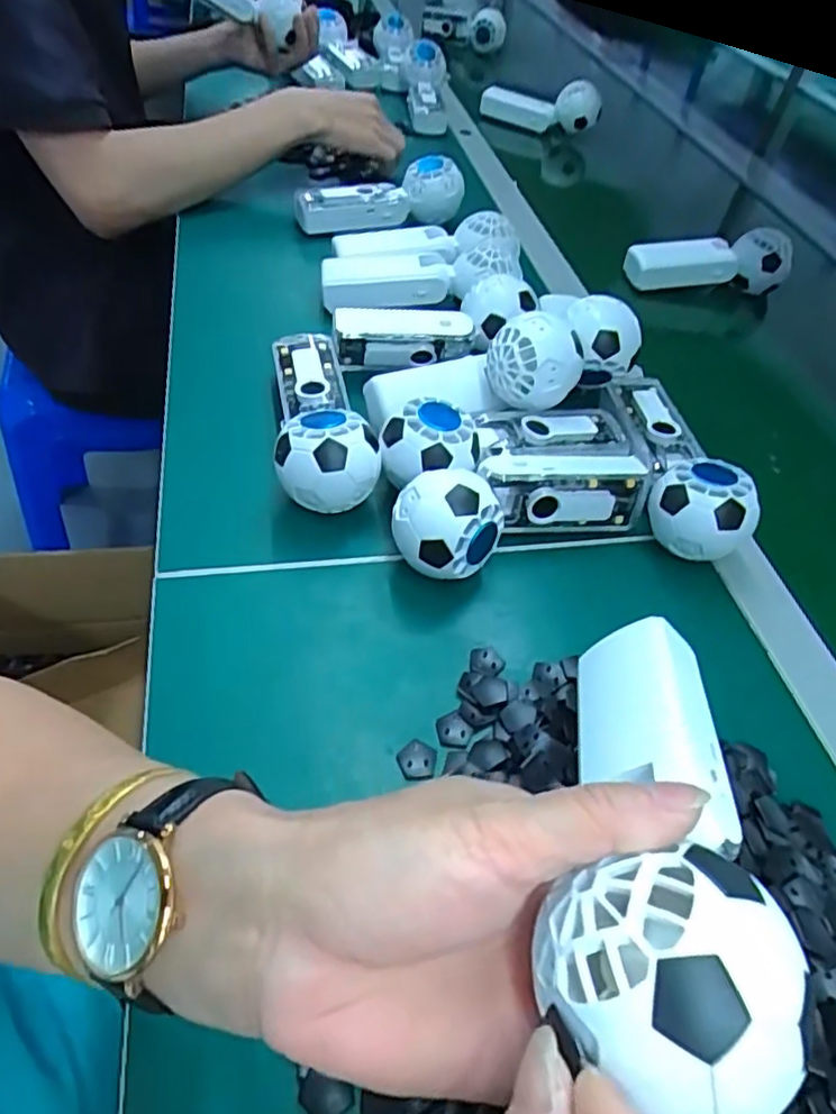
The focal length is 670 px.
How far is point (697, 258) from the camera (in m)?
0.671
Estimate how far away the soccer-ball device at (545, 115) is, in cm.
97.4
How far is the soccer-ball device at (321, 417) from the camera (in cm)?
44.8
